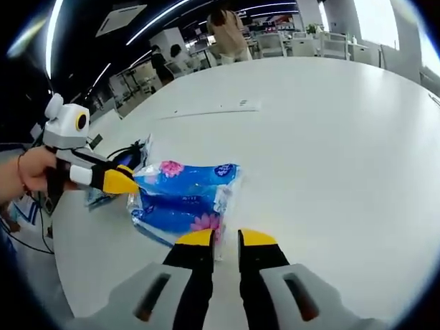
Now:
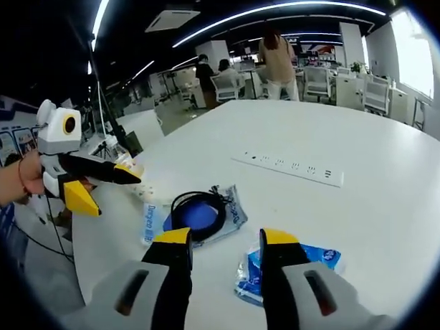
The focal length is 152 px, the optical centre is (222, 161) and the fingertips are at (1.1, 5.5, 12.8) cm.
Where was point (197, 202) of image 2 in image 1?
[125, 155]
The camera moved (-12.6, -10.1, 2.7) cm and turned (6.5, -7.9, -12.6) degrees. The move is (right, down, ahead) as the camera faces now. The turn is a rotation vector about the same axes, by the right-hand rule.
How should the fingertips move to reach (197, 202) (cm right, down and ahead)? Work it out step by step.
In image 1: (125, 155)
Lens distortion: too large to triangulate
Estimated depth ≈ 29.6 cm
Right of the camera ≈ -5.2 cm
Down from the camera ≈ 8.3 cm
From the fingertips = (right, down, depth) − fingertips = (-5.2, 8.3, 29.6) − (1.1, 5.5, 12.8) = (-6.3, 2.8, 16.8) cm
If I closed now, would that point be between the fingertips? no
